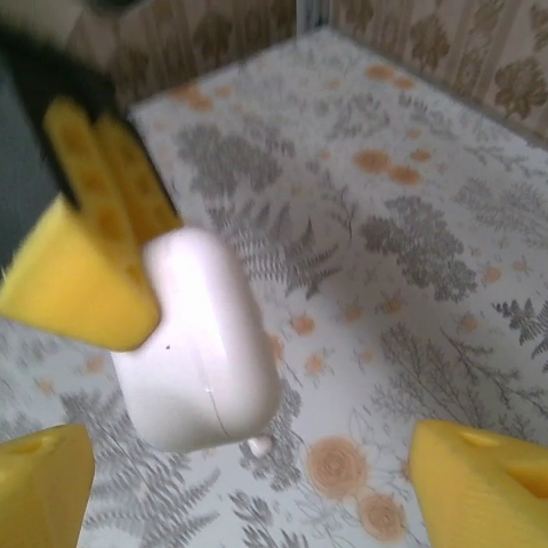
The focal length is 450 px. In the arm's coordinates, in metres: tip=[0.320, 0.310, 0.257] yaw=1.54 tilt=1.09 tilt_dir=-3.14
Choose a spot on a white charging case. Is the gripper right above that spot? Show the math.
White charging case: at (201, 388)
Spot straight below the gripper: below the picture
Gap right in the picture ≈ -0.014 m
Gap up in the picture ≈ 0.017 m
Picture right, in the arm's axes = (cos(yaw), sin(yaw)) = (cos(1.54), sin(1.54)) = (0.031, 1.000)
Picture up, in the arm's axes = (-sin(yaw), cos(yaw)) = (-1.000, 0.031)
Move = gap right × picture right + gap up × picture up = -0.014 × (0.031, 1.000) + 0.017 × (-1.000, 0.031) = (-0.017, -0.013) m
Goal = tip + move = (0.320, 0.310) + (-0.017, -0.013) = (0.303, 0.297) m
Length of the move = √((-0.017)² + (-0.013)²) = 0.021 m
Lined up (within 0.02 m)? 0.021 ≥ 0.02, so no
